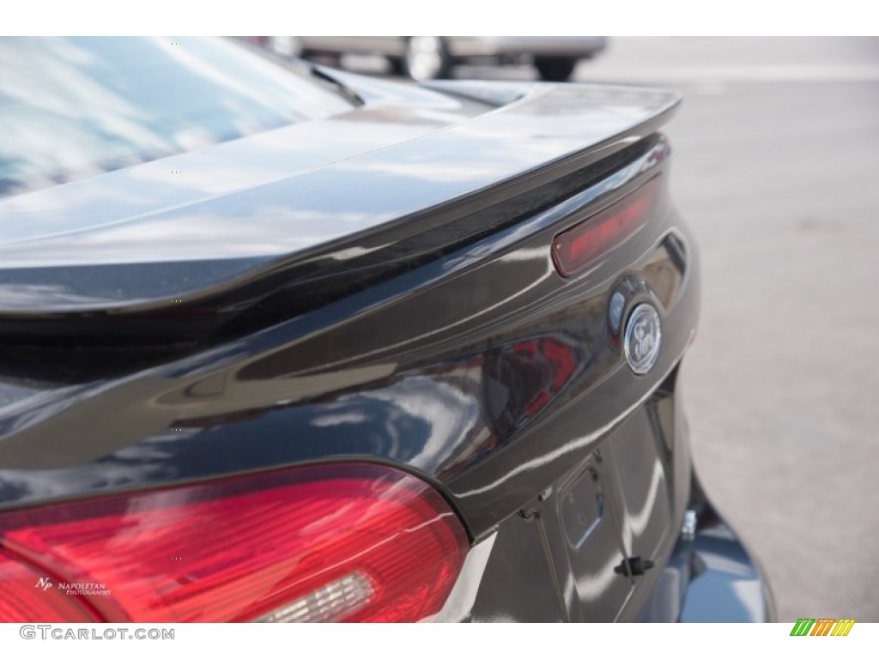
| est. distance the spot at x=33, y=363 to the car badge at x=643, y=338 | 40.5 cm |
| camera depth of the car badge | 104.3 cm |
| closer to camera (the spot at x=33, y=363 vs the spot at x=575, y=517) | The spot at x=33, y=363 |
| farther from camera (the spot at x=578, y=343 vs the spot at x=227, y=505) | The spot at x=578, y=343 |
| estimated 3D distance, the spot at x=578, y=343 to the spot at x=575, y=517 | 12.0 cm |
